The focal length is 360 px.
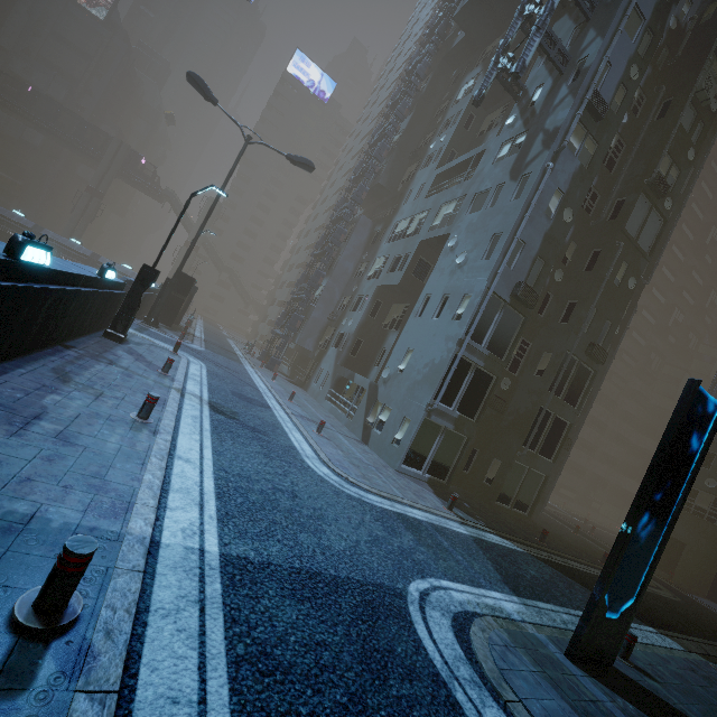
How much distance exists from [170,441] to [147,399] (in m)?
1.05

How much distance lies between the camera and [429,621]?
5.41 meters

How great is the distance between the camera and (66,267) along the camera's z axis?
909 cm

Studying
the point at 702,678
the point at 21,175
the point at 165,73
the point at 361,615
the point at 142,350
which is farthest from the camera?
the point at 165,73

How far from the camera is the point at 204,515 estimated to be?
206 inches

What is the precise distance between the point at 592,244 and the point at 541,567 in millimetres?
16006

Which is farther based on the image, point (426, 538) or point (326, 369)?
point (326, 369)

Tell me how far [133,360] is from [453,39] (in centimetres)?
3521

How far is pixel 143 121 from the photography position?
76.1 metres

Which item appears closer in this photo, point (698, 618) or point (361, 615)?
point (361, 615)

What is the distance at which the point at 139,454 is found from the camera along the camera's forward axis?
6059mm

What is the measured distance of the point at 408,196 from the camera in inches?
1069

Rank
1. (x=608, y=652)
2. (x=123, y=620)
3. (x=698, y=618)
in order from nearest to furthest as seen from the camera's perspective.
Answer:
(x=123, y=620) < (x=608, y=652) < (x=698, y=618)

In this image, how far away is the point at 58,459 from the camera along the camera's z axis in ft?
16.0

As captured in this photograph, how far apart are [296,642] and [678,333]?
209 feet

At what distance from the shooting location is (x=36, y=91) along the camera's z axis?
4906 centimetres

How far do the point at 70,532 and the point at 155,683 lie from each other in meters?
1.89

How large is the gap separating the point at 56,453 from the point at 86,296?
6.71m

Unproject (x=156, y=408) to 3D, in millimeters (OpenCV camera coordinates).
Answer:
(-4812, 1186, 8531)

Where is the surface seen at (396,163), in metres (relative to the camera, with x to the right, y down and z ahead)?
(3.15, -16.39, 30.06)

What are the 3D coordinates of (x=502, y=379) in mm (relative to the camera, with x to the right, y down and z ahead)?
(7335, 1056, 18266)

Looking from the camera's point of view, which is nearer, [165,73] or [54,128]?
[54,128]

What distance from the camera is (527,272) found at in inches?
624
